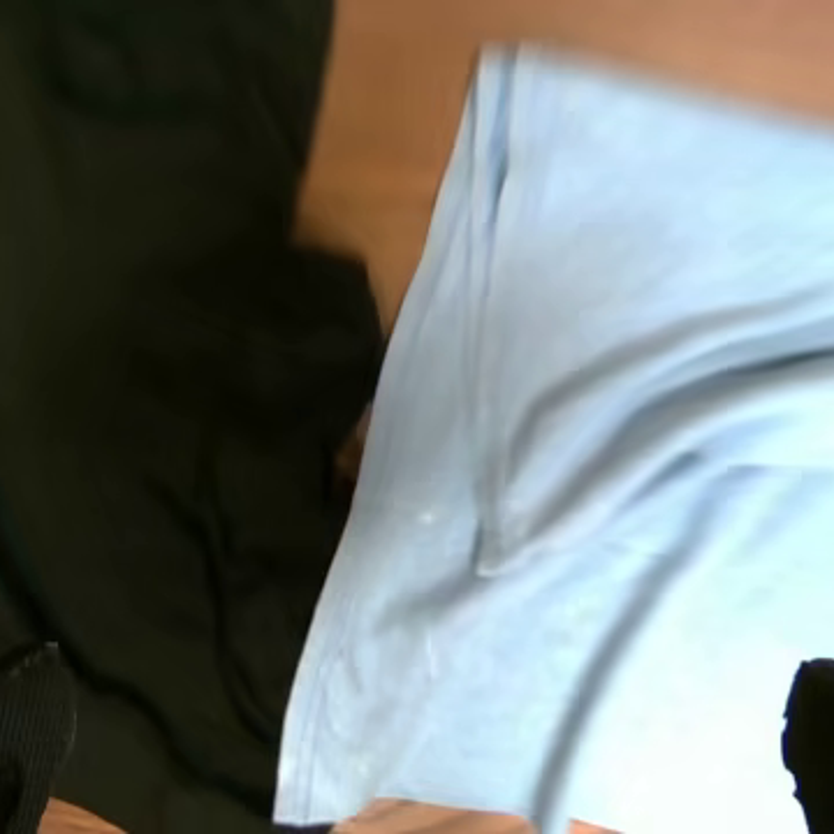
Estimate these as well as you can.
[request] hand lined up w/ the black garment at (130,350) to within 50 mm? Write 1 for yes and 0 for no.
[reply] 0
[request] How far does the camera sit from the black garment at (130,350) in millimetres?
[reply] It's about 298 mm away.
